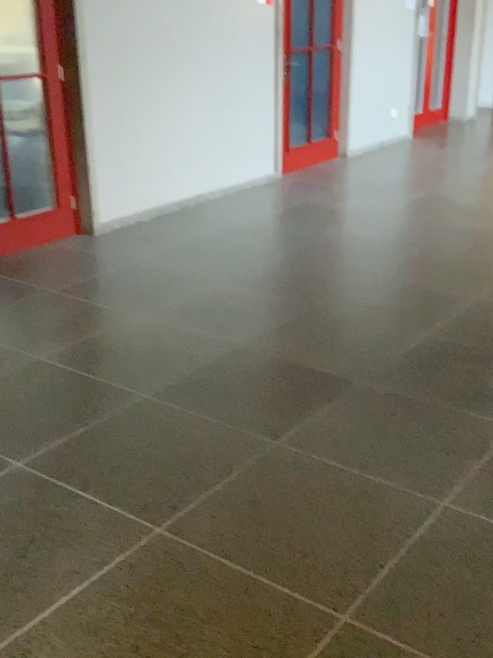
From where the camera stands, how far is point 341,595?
7.85ft

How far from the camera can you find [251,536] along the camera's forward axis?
8.73 ft

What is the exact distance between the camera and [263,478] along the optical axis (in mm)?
2986

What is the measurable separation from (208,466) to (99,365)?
1.02m

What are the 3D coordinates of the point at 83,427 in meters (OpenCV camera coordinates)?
(-0.65, 0.39, 3.32)

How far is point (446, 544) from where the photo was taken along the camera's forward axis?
261 cm

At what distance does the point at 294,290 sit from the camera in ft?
15.7

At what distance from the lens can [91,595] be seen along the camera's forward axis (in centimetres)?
240

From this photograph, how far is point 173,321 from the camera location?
14.2 feet

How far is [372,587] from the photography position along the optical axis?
7.93 ft

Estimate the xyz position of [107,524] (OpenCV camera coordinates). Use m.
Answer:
(-0.45, 0.64, 2.72)

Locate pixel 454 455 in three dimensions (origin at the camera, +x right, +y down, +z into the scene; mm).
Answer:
(781, 472, 3117)

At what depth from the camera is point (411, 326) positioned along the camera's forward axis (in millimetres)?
4266
